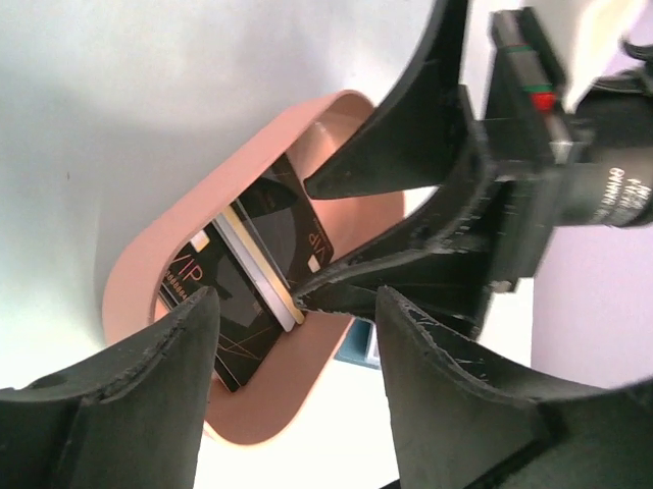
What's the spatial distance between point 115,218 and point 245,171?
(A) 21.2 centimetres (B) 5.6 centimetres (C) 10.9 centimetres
B
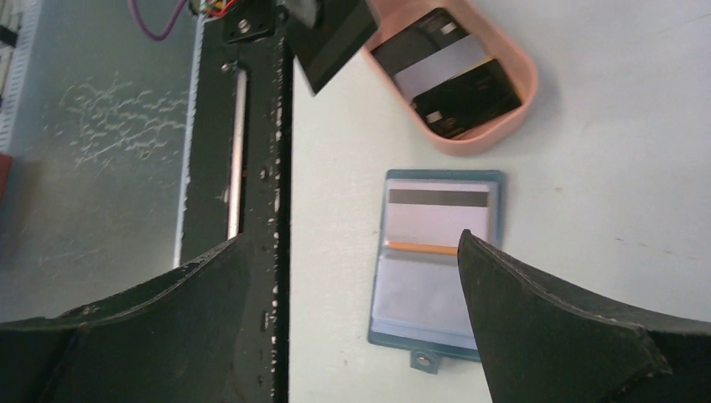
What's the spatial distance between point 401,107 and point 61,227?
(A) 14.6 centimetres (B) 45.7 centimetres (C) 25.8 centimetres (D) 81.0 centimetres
B
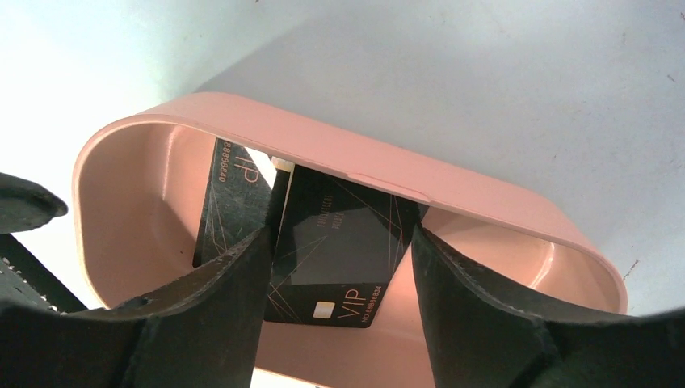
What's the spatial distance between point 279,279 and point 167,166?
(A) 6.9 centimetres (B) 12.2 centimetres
A
